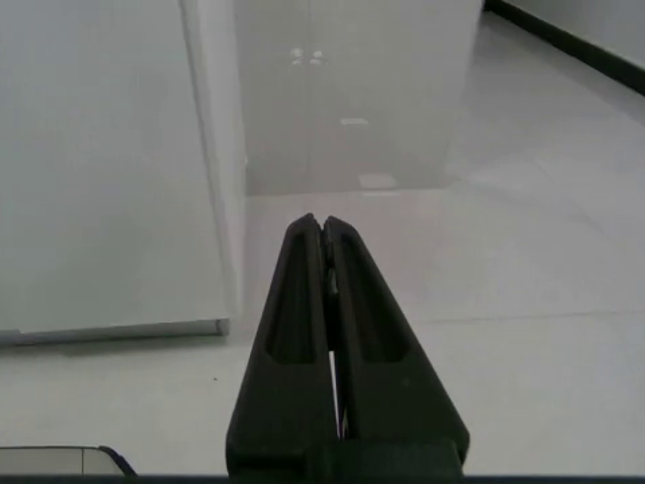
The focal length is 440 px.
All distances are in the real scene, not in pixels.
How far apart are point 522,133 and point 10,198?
1.39m

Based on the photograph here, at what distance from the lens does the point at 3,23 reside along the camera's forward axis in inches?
16.77

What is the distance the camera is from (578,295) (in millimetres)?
964

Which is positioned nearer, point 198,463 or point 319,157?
point 198,463

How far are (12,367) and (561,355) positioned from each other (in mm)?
1051

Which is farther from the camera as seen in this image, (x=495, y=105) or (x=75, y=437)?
(x=495, y=105)

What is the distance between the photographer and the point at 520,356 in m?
0.86

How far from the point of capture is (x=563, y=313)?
36.74 inches

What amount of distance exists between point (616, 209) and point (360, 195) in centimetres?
65.9

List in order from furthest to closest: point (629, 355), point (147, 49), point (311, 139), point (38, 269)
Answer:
point (311, 139) > point (629, 355) > point (38, 269) > point (147, 49)

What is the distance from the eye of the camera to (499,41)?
6.415 feet

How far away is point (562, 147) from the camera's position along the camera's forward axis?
4.481 feet

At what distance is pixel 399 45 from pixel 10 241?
94.8 centimetres

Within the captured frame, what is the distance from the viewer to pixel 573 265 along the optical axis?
102.8 cm

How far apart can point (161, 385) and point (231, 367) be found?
12.9 centimetres

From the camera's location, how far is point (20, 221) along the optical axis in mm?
573

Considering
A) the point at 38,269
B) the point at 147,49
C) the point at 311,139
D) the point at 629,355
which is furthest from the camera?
the point at 311,139

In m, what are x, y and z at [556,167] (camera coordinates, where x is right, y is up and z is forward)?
(0.677, 0.215, 1.298)

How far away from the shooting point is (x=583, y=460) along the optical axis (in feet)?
2.37

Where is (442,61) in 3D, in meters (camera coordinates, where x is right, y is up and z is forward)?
(0.308, 0.462, 1.133)

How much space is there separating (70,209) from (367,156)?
2.920 ft

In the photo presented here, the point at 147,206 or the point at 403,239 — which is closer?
the point at 147,206

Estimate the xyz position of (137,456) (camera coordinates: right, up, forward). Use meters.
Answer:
(-0.300, -0.350, 0.684)
